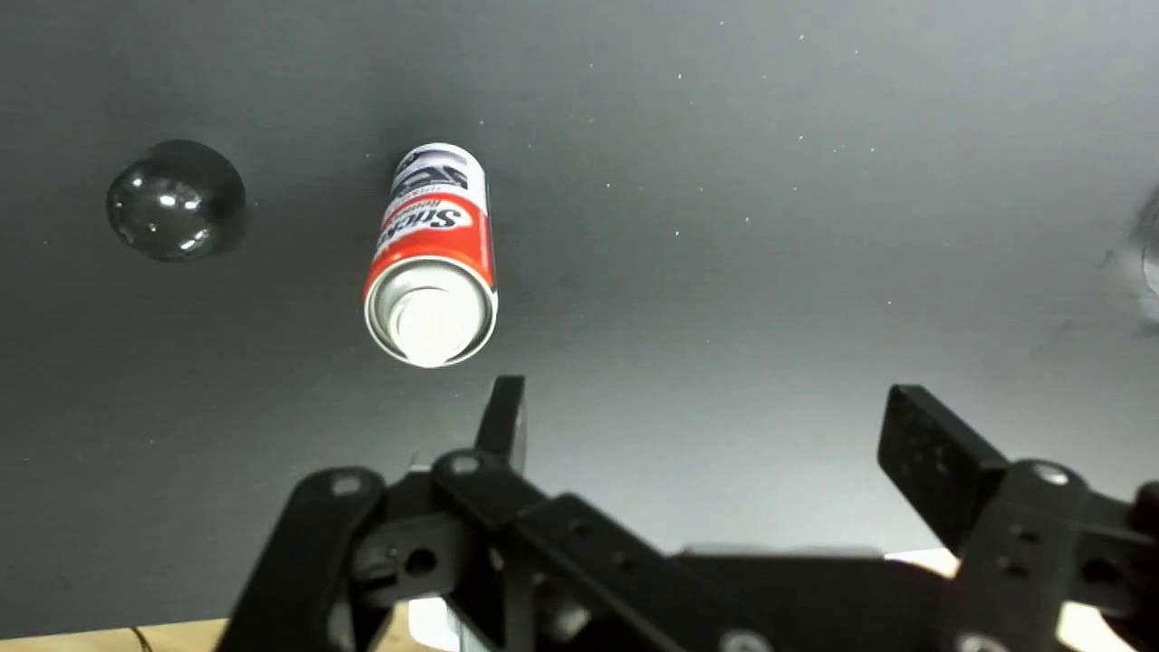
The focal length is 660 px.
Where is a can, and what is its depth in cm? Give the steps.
Location: (428, 292)
Opposite edges: (374, 255), (493, 255)
Span in pixels = 493 − 374 = 119 px
Actual span ≈ 4.7 cm
Distance = focal length × actual span / span in pixels = 660 × 4.7 / 119 = 26.1 cm
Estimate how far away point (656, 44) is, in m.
0.360
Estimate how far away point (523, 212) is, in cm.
39.9
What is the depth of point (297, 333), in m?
0.419
